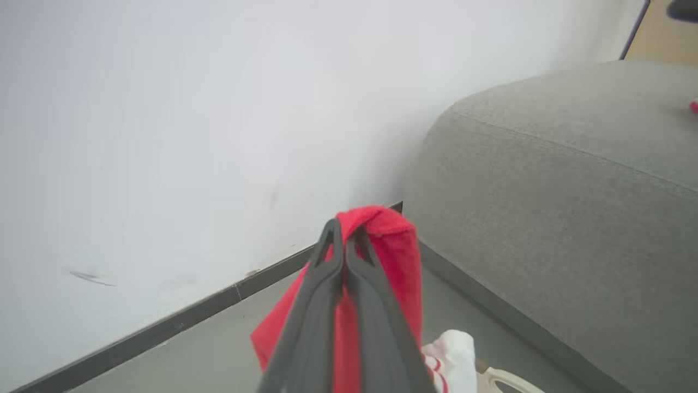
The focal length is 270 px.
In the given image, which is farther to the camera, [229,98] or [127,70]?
[229,98]

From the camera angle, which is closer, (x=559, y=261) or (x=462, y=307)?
(x=559, y=261)

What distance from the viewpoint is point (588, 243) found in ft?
0.84

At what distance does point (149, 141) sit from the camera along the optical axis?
275 millimetres

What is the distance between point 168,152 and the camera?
0.29 meters

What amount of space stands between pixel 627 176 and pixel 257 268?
50.2cm

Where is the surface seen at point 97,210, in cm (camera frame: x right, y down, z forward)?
(-28.0, 0.3, 27.6)

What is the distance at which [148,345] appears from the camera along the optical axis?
1.266ft

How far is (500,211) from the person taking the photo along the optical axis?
31.7 cm

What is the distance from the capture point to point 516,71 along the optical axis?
63.7 cm

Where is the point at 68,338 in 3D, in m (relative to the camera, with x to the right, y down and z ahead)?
(-0.376, 0.173, 0.320)

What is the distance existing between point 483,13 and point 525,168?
0.37 m

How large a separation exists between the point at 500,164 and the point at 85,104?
1.420 ft

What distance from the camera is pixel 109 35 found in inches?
8.47

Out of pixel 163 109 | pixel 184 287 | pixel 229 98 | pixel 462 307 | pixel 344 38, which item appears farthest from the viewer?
pixel 462 307

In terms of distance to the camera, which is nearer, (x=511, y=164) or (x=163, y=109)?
(x=163, y=109)

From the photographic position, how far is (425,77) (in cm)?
47.3

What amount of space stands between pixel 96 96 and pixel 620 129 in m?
0.51

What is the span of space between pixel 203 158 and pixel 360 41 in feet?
0.86

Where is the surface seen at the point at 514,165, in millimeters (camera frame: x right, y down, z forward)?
(186, -49, 300)

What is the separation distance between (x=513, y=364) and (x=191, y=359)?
0.48 m

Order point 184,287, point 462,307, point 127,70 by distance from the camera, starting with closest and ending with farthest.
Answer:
point 127,70 → point 184,287 → point 462,307

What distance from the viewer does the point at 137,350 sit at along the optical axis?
1.241 feet
